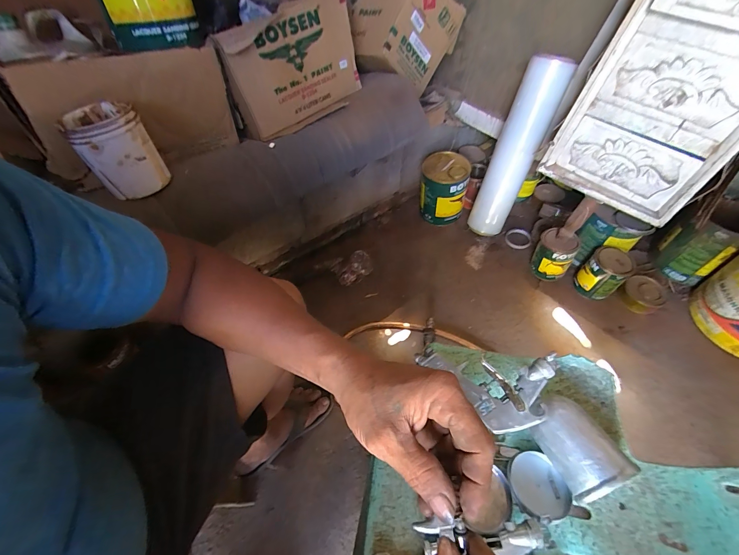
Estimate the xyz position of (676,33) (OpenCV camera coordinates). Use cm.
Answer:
(57.6, -45.8, 60.1)

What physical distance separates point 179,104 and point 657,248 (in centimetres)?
136.0

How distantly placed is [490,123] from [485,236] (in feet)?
1.223

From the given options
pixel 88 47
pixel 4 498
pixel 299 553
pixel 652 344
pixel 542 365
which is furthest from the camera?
pixel 652 344

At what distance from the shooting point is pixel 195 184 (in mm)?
632

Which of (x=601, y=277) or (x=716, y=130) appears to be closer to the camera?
(x=716, y=130)

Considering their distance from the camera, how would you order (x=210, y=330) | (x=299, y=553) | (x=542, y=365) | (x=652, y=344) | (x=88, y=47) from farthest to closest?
1. (x=652, y=344)
2. (x=88, y=47)
3. (x=299, y=553)
4. (x=542, y=365)
5. (x=210, y=330)

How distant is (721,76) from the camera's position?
59.4 cm

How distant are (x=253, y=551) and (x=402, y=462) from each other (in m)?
0.639

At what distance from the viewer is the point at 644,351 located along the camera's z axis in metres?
0.867

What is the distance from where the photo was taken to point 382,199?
1.205 metres

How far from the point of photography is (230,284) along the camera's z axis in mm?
341

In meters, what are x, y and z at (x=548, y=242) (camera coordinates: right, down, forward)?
(0.536, -0.106, 0.958)

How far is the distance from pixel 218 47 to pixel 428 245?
786mm

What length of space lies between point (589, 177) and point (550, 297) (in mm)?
359

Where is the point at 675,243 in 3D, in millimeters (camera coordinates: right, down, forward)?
(890, -98, 931)

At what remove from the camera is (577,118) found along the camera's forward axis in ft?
2.478

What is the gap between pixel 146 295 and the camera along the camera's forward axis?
0.287 meters

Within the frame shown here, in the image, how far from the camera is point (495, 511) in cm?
39.7

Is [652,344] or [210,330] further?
[652,344]

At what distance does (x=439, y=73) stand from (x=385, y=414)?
1.157 m

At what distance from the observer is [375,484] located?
15.84 inches
